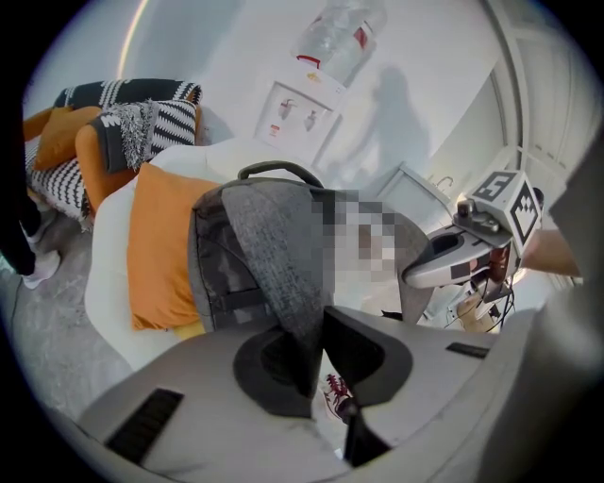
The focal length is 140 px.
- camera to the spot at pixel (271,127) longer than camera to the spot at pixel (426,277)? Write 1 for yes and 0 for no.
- 1
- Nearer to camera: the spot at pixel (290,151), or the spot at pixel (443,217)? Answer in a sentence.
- The spot at pixel (290,151) sits closer.
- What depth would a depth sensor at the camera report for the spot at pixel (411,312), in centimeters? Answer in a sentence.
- I'd say 14.3 centimetres.
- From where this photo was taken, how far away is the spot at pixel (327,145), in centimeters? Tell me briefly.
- 80.8 centimetres from the camera.
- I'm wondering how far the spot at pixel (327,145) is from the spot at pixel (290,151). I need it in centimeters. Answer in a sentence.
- That's roughly 38.8 centimetres.
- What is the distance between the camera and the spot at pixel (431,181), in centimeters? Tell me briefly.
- Maybe 123.7 centimetres.
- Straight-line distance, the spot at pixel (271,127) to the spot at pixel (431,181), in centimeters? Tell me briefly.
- About 169.4 centimetres.
